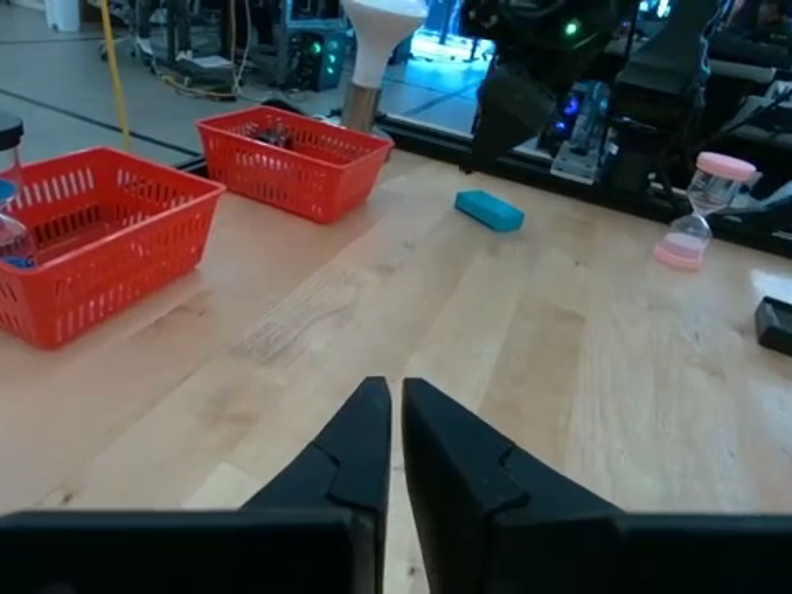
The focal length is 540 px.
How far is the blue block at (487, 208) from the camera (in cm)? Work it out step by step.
Real span ~ 7.0 cm
Edges: (457, 193), (519, 226)
Span in the image = sqrt((519 - 457)**2 + (226 - 193)**2) = 70 px
Distance from the camera = focal length * real span / span in the image = 540 * 7.0 / 70 = 54.0 cm
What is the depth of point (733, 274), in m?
0.501
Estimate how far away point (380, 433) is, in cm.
7.9
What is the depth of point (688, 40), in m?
0.531
